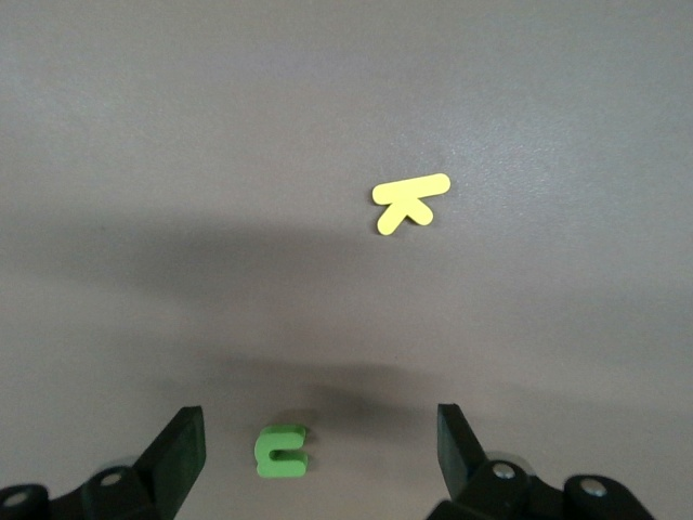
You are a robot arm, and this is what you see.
- How far into the scene is point column 300, row 325, counting from the camera?
A) 4.8 centimeters
B) 9.8 centimeters
C) 40.0 centimeters
D) 19.8 centimeters
- D) 19.8 centimeters
- How far into the scene is point column 187, row 459, counting from the camera?
A) 7.0 centimeters
B) 13.4 centimeters
- B) 13.4 centimeters
- How far into the scene is point column 253, row 327, counting from the camera?
A) 9.5 centimeters
B) 4.6 centimeters
C) 19.9 centimeters
- C) 19.9 centimeters
- How far into the scene is point column 22, row 242, counting from the camera?
A) 19.7 centimeters
B) 38.1 centimeters
- A) 19.7 centimeters
- How far into the scene is point column 534, row 114, counting from the camera?
A) 28.7 centimeters
B) 7.4 centimeters
C) 11.6 centimeters
D) 18.3 centimeters
- D) 18.3 centimeters
- How far into the scene is point column 357, row 273, counting from the camera?
A) 7.2 centimeters
B) 11.8 centimeters
C) 19.4 centimeters
- C) 19.4 centimeters
- What's the z-distance of point column 575, row 297 from the camera?
A) 19.2 centimeters
B) 10.2 centimeters
- A) 19.2 centimeters
